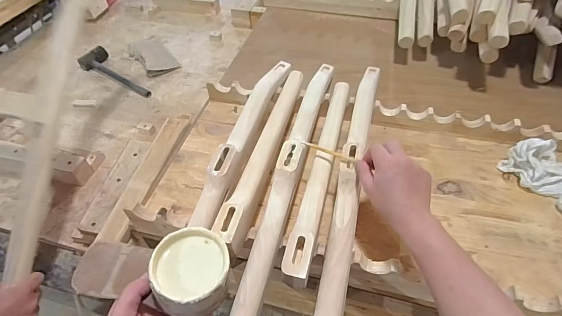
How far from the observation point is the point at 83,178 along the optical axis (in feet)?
2.75

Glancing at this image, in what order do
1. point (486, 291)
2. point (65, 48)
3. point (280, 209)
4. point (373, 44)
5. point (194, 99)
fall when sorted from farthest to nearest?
point (194, 99) → point (373, 44) → point (65, 48) → point (280, 209) → point (486, 291)

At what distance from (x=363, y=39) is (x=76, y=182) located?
832 mm

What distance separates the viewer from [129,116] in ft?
3.33

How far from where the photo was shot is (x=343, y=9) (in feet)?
3.37

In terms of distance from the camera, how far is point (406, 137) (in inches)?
26.35

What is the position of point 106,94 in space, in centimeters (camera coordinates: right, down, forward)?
(-55.5, -20.2, 108.7)

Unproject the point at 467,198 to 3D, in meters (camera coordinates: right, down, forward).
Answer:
(0.313, 0.068, 0.574)

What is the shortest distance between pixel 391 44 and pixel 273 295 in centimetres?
70.8

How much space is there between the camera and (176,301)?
316 millimetres

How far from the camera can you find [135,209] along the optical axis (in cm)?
53.6

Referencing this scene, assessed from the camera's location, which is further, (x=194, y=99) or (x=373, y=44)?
(x=194, y=99)

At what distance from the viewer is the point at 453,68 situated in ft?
2.79

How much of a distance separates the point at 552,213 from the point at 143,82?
3.630ft

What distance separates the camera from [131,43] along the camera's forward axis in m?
1.27

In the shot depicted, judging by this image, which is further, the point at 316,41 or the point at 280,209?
the point at 316,41

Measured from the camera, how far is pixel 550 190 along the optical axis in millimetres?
566

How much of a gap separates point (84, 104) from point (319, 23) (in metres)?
0.76

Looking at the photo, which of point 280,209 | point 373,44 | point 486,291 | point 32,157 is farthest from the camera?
point 373,44

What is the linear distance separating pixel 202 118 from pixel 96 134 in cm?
41.8

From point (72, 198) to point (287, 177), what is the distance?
60.5 centimetres

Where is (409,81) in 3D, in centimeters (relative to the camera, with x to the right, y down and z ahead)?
(31.1, -18.6, 82.8)

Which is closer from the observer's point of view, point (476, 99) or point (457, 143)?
point (457, 143)
